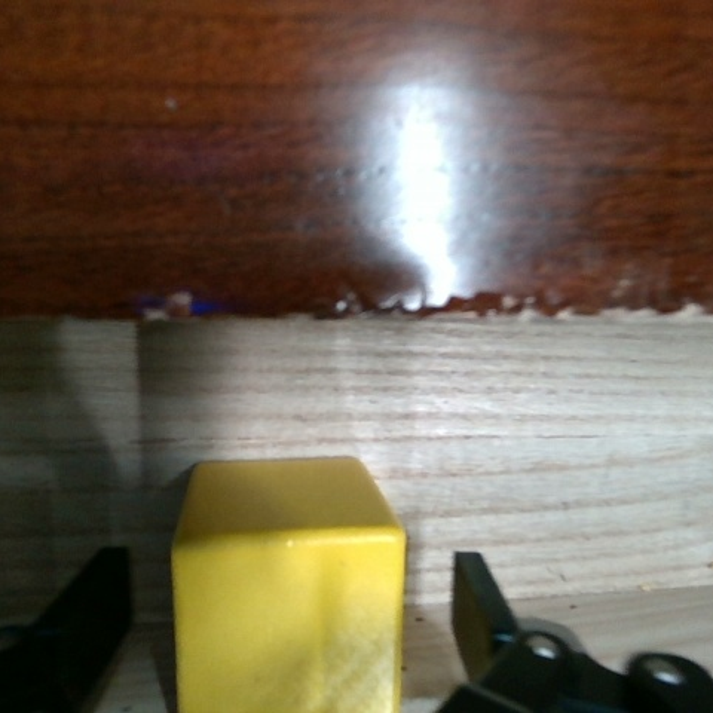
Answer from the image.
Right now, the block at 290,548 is 4.8 cm from the gripper tips.
